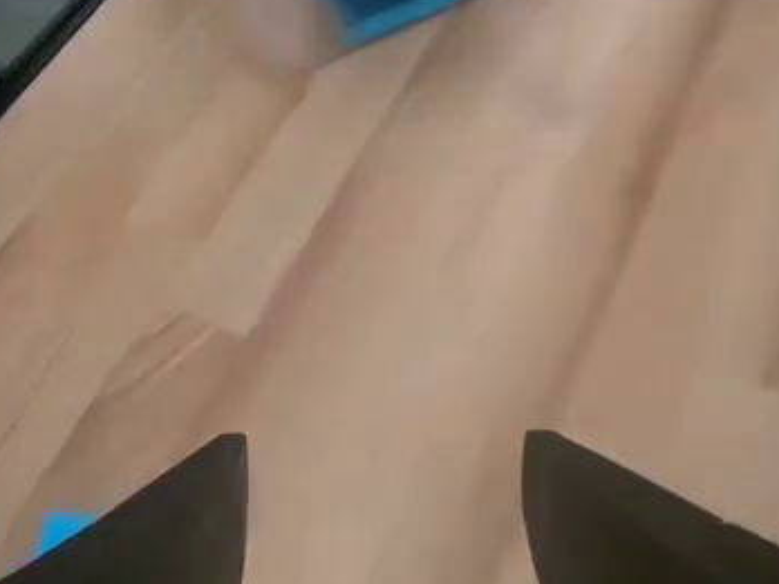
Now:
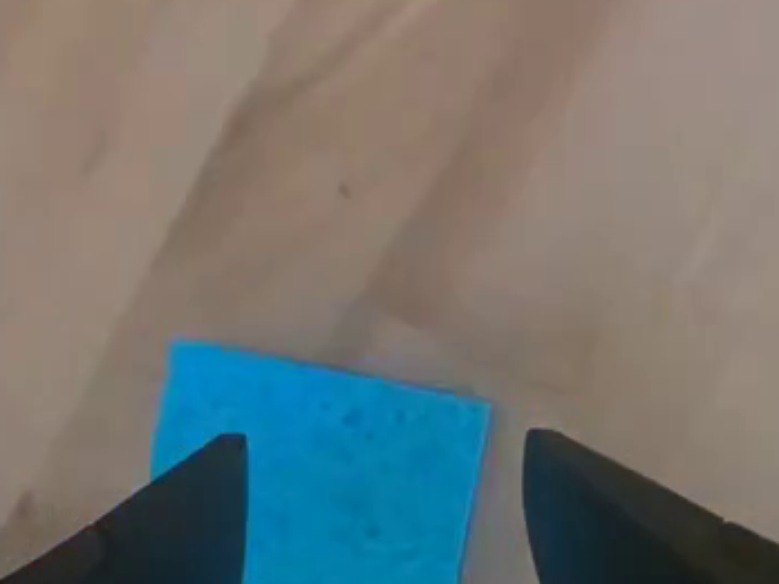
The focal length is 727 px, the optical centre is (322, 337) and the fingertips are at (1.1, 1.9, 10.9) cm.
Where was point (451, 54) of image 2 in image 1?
[196, 378]
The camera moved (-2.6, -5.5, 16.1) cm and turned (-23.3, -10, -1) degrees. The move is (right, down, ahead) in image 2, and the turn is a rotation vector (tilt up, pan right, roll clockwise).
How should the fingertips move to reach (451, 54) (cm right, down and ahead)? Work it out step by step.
Same point in image 1: (196, 378)
Lens distortion: small
With the camera's turn undone = (196, 378) rotated by (23.3, 10, 1) degrees = (324, 71)
Shift in x = 324 − 451 = -127 px
Pixels from centre = 324 − 322 = 2 px
Depth = (focal length × move right − pixels from centre × move ahead) / shift = (727 × (-2.6) − 2 × 16.1) / (-127) = (-1890.2 − 32.2) / (-127) = -1922.4 / (-127) = 15.1 cm
Right of the camera = (x − centre x) × depth / focal length = (451 − 322) × 15.1 / 727 = 2.7 cm
Down from the camera = (y − centre y) × depth / focal length = (54 − 337) × 15.1 / 727 = -5.9 cm
From the fingertips = (right, down, depth) − fingertips = (2.7, -5.9, 15.1) − (1.1, 1.9, 10.9) = (1.6, -7.8, 4.2) cm
Between the fingers? no
